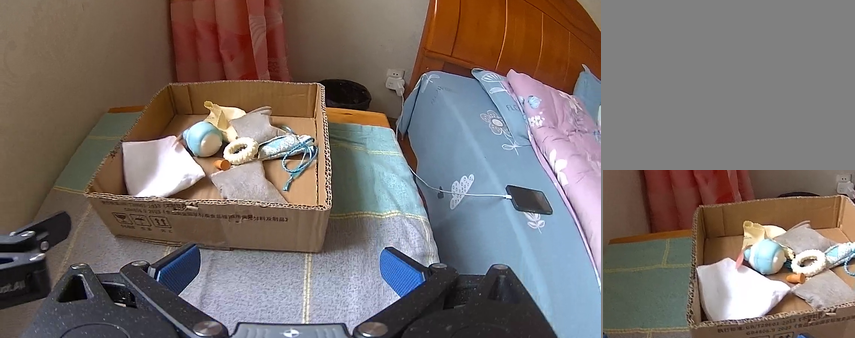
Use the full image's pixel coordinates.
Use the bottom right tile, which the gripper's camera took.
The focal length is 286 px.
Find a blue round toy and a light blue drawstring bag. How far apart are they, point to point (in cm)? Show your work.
Blue round toy: at (763, 256), depth ~ 36.3 cm
Light blue drawstring bag: at (843, 254), depth ~ 36.8 cm
Offset in the image plane ~ 12.1 cm
Depth offset = 36.8 - 36.3 = 0.5 cm
Straight-line distance = sqrt(offset in the image plane**2 + depth offset**2) = sqrt(12.1**2 + 0.5**2) = 12.1 cm
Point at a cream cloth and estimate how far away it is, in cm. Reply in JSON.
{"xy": [755, 233], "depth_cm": 45.2}
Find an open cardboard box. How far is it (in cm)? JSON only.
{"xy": [769, 332], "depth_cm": 25.8}
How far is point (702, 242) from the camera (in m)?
0.439
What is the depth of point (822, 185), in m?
1.278
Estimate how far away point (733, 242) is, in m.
0.462
